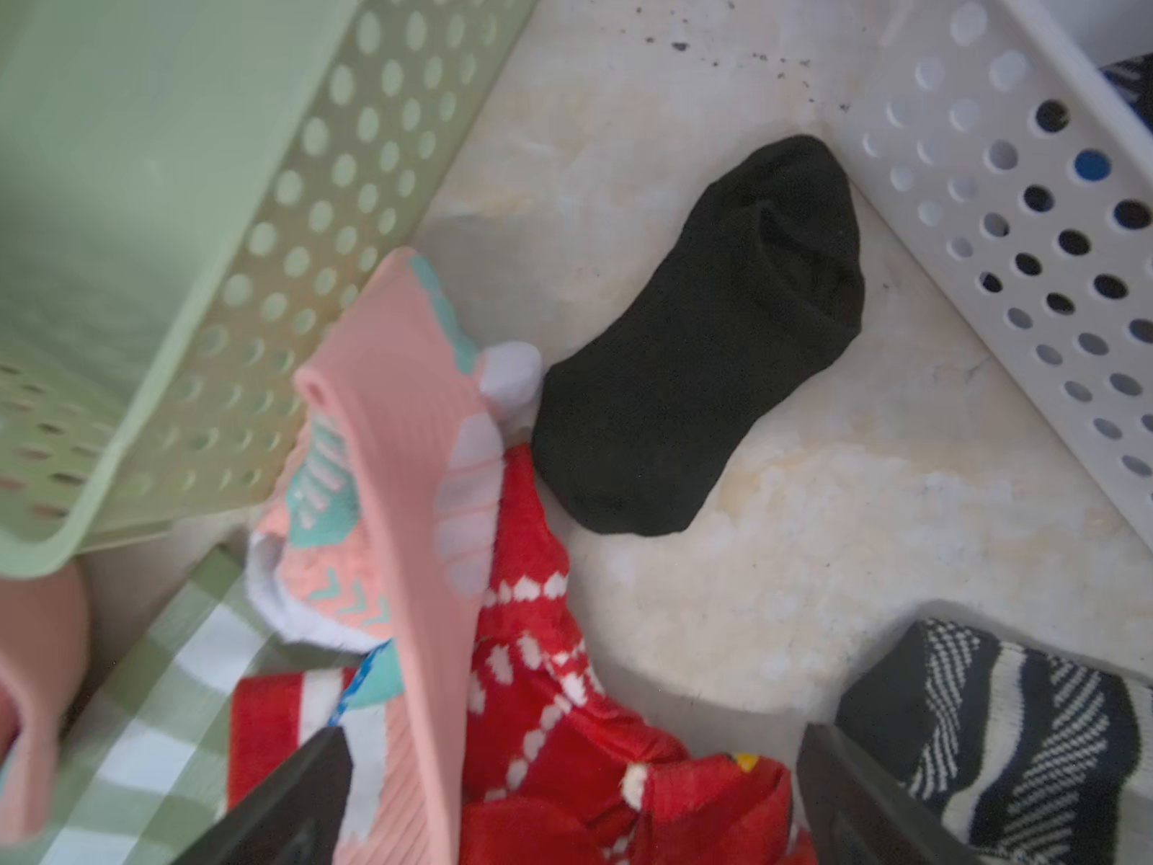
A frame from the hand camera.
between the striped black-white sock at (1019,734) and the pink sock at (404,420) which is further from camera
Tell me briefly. The striped black-white sock lies farther out.
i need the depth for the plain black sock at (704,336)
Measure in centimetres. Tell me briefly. It's 18.2 centimetres away.
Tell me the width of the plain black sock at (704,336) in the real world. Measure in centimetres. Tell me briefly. I'd say 6.6 centimetres.
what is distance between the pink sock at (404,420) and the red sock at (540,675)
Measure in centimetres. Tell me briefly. Estimated: 11.0 centimetres.
